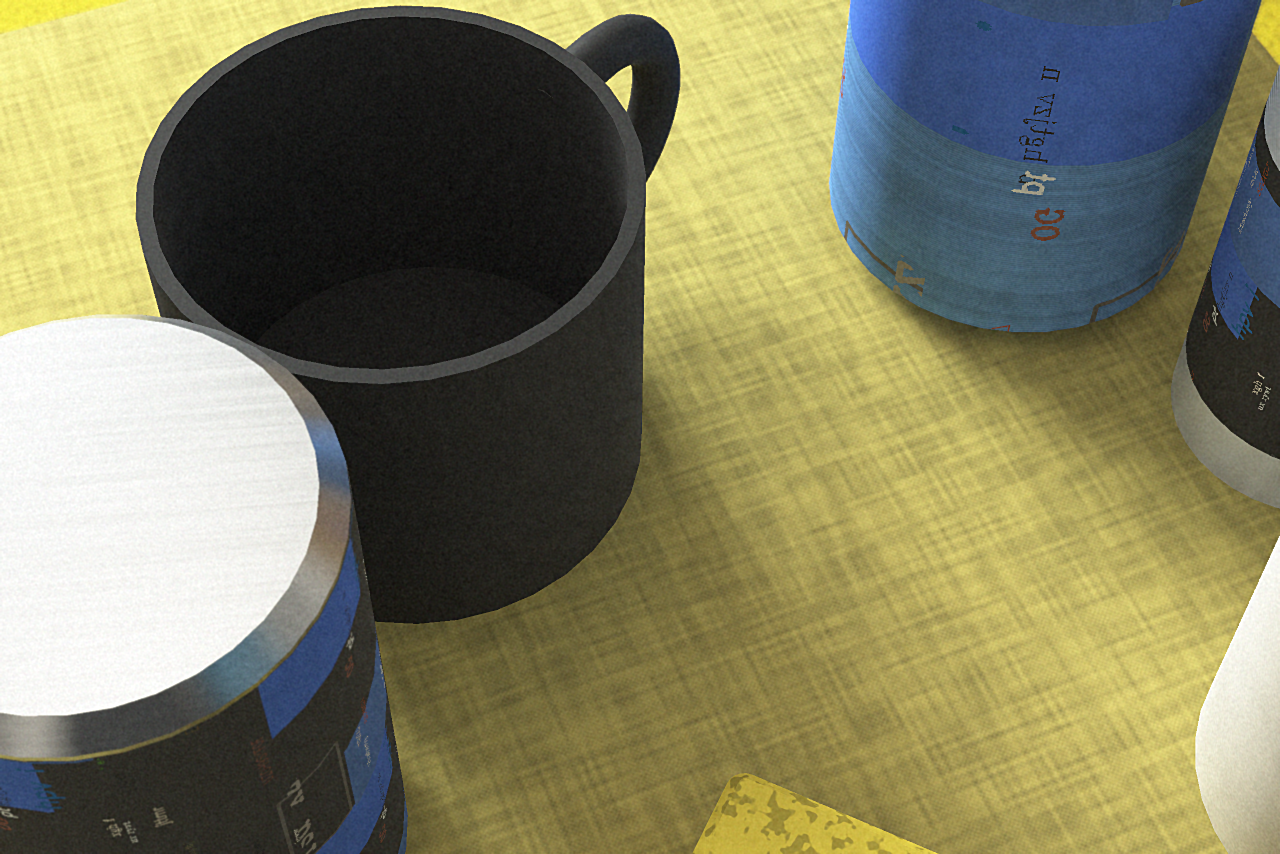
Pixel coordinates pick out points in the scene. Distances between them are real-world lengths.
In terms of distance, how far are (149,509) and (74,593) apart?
0.63 inches

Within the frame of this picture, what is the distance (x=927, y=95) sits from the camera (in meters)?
0.408

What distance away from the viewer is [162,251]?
38.0 cm

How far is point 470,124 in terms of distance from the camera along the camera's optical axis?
0.423m

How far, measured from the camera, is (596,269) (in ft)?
1.414

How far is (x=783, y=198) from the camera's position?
47.8cm

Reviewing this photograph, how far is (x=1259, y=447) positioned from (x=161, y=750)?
233mm

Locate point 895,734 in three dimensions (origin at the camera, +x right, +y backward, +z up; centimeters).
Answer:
(4.8, -40.0, -5.7)

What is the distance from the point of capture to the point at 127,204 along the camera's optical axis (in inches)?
18.72

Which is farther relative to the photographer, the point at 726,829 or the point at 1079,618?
the point at 1079,618

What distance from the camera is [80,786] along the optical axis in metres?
0.284

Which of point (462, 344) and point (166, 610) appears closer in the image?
point (166, 610)

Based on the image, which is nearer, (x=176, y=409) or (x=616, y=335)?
(x=176, y=409)

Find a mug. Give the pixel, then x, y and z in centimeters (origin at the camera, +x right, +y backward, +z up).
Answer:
(429,255), at (-4.5, -45.7, 3.7)

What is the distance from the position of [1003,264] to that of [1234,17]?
6.8 cm

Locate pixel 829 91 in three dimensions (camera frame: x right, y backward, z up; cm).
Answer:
(4.4, -49.8, 7.8)

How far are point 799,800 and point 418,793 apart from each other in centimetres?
7.4

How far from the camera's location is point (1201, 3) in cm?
38.0
